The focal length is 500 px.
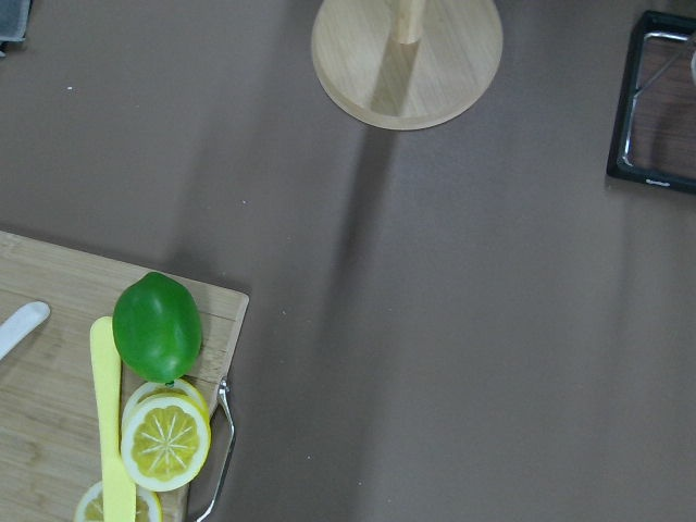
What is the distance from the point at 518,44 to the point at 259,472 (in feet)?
1.241

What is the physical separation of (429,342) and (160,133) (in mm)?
267

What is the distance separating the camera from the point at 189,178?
15.54 inches

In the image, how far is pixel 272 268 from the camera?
0.377 meters

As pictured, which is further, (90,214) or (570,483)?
(90,214)

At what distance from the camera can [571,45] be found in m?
0.395

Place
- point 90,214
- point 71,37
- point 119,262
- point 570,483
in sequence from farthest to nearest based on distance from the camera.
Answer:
point 71,37, point 90,214, point 119,262, point 570,483

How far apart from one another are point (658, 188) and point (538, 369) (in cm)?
16.1

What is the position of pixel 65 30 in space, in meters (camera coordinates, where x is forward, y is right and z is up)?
(0.428, -0.242, 0.195)

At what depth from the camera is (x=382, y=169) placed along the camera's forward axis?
386 mm

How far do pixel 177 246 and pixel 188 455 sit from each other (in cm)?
15.2

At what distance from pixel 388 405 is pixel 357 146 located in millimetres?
195

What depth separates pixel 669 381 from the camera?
0.345 metres

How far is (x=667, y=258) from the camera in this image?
14.16 inches

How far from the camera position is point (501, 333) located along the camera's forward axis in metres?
0.358

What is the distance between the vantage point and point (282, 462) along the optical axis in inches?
13.79

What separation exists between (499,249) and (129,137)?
0.994ft

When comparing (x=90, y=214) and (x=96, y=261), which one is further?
(x=90, y=214)

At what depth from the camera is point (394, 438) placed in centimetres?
34.9

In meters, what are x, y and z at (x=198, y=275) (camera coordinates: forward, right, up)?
(0.379, -0.114, -0.012)

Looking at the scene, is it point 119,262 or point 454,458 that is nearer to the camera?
point 454,458

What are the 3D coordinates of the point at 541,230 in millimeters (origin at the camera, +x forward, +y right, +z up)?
(369, 141, 22)

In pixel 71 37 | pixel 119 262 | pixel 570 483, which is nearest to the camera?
pixel 570 483
